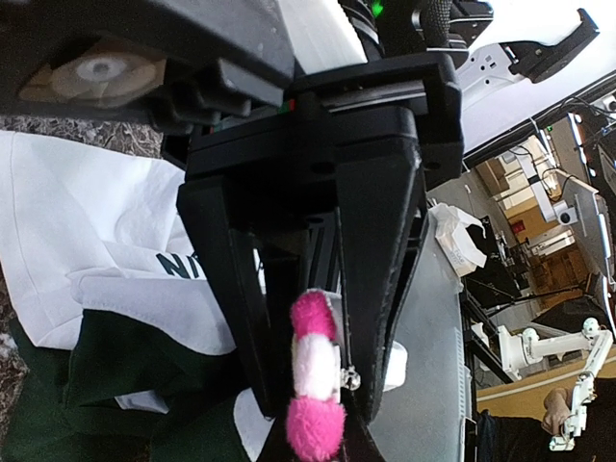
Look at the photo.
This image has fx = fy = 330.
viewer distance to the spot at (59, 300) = 0.174 meters
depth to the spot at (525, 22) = 0.184 meters
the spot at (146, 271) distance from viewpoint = 0.213 meters
